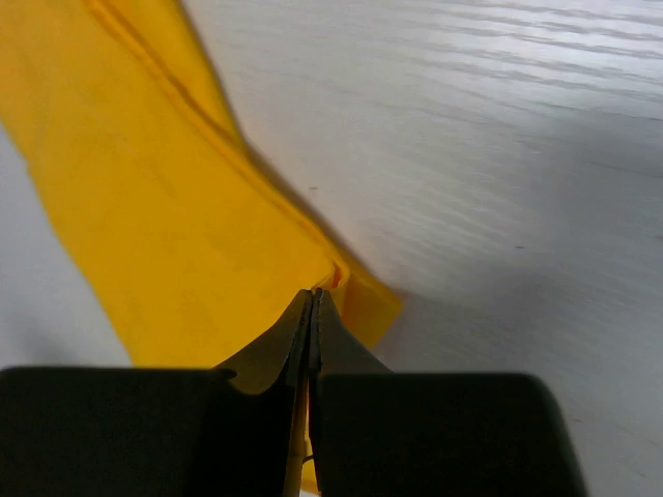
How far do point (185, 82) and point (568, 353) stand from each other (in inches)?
7.38

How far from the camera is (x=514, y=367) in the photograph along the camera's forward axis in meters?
0.14

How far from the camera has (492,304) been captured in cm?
14.2

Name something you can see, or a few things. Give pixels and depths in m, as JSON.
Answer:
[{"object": "table", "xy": [497, 155], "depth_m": 0.128}, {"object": "yellow cloth", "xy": [155, 207], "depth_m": 0.210}]

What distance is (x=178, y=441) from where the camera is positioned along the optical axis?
30mm

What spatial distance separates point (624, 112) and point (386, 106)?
0.07m

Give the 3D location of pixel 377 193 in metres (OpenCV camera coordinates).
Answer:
(0.017, -0.023, 0.152)

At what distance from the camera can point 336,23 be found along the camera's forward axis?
0.14 metres

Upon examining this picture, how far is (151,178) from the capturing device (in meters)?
0.21

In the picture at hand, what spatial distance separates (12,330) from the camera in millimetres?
387

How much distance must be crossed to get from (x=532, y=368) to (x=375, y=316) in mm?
59

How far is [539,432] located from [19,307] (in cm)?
44.8

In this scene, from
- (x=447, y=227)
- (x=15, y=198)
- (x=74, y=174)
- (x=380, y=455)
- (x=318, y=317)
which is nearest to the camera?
(x=380, y=455)

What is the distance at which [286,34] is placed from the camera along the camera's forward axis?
0.15 metres

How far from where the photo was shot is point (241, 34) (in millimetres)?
164

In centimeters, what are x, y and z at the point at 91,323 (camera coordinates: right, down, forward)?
(-17.8, 5.1, 29.9)

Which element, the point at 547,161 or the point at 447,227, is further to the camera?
the point at 447,227

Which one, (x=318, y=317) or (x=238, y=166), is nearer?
(x=318, y=317)
